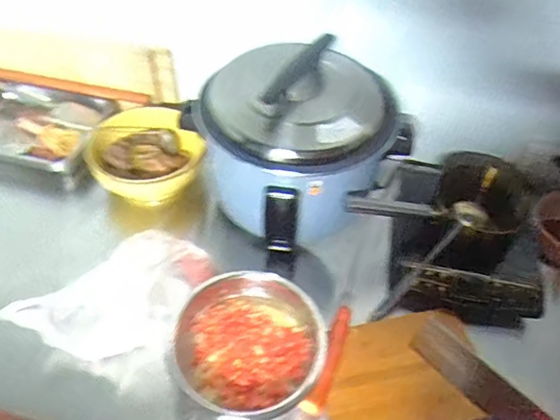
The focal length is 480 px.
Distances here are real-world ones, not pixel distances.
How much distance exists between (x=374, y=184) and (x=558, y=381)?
87.3cm

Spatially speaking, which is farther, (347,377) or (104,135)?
(104,135)

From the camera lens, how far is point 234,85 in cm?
77.6

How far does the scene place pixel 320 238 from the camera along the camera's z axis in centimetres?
86.6

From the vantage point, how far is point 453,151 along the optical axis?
0.996m

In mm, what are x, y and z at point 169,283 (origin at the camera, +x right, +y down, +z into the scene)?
(-174, 115, 760)

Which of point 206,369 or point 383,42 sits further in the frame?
point 383,42

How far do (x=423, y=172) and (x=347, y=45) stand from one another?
0.287 m

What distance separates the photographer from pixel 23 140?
1031 mm

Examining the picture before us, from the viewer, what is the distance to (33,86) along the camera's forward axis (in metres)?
1.046

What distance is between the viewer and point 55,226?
0.963 metres

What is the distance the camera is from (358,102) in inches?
34.00

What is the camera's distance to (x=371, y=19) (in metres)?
0.759

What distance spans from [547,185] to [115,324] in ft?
2.644

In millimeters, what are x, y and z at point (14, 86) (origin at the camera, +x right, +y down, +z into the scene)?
(-580, -270, 1052)

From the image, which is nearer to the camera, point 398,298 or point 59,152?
point 398,298

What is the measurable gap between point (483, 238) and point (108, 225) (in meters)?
0.718

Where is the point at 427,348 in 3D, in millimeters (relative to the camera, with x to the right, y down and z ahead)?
(198, 186, 653)

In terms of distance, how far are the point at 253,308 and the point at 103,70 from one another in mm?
658

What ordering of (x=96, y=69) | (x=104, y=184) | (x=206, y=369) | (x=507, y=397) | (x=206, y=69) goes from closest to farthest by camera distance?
(x=507, y=397), (x=206, y=369), (x=104, y=184), (x=96, y=69), (x=206, y=69)

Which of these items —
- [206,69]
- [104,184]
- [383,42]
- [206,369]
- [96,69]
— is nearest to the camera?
[206,369]

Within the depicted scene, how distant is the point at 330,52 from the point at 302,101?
11.4 cm

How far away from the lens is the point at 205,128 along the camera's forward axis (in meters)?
0.791
